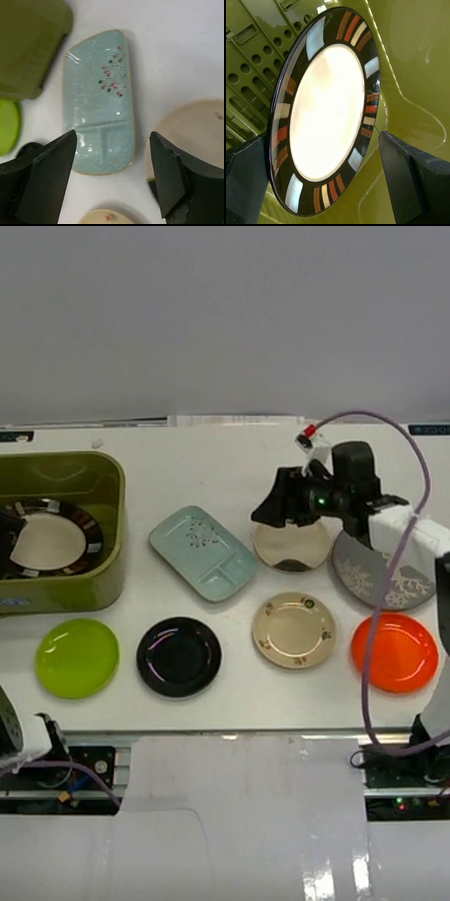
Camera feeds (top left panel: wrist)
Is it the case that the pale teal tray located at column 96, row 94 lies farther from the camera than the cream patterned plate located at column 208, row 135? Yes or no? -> Yes
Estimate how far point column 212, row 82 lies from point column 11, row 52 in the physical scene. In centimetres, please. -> 30.8 cm
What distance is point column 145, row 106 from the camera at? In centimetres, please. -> 26.0 cm
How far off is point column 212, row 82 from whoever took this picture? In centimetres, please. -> 21.2 cm
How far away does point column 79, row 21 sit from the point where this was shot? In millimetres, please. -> 363 mm
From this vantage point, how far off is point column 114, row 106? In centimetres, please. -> 28.4 cm
